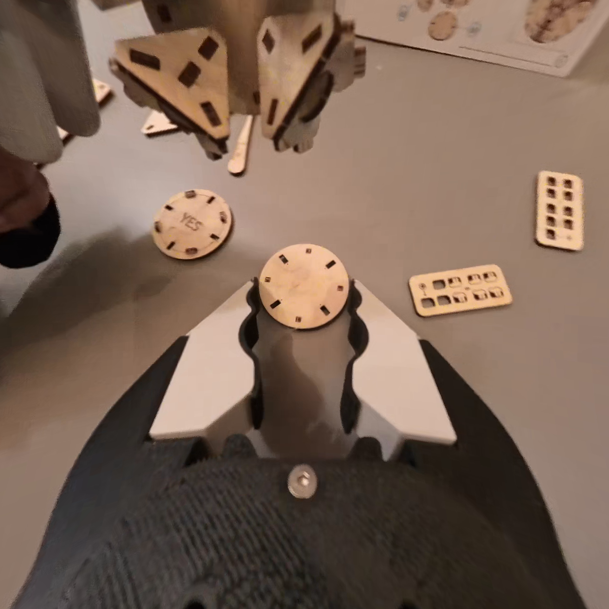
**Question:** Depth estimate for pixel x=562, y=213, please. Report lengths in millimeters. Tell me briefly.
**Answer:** Along the camera's viewing axis, pixel x=562, y=213 is 158 millimeters out.

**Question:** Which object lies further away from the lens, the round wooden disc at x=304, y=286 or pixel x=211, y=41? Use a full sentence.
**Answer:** Checking the round wooden disc at x=304, y=286 against pixel x=211, y=41, the farther from the camera turns out to be the round wooden disc at x=304, y=286.

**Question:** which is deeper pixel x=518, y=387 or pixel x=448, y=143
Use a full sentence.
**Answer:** Of pixel x=518, y=387 and pixel x=448, y=143, the one farther from the camera is pixel x=448, y=143.

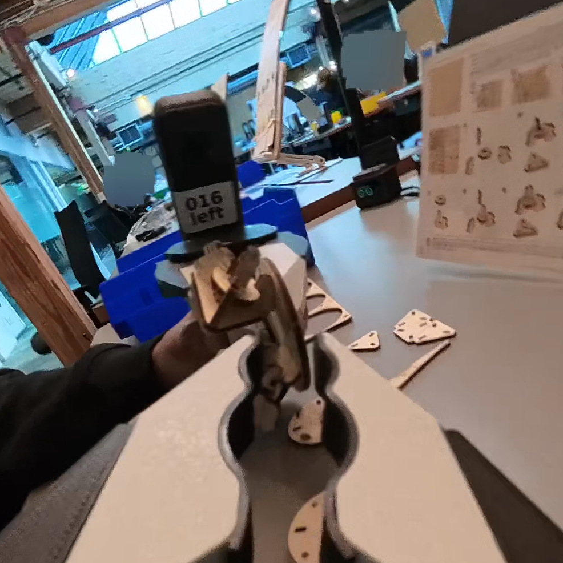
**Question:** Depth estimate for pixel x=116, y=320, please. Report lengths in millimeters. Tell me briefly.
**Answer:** Along the camera's viewing axis, pixel x=116, y=320 is 600 millimeters out.

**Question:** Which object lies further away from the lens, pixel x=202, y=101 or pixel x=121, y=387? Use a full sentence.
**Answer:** Checking pixel x=202, y=101 against pixel x=121, y=387, the farther from the camera turns out to be pixel x=121, y=387.

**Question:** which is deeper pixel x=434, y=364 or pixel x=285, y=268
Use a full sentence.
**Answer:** Of pixel x=434, y=364 and pixel x=285, y=268, the one farther from the camera is pixel x=434, y=364.

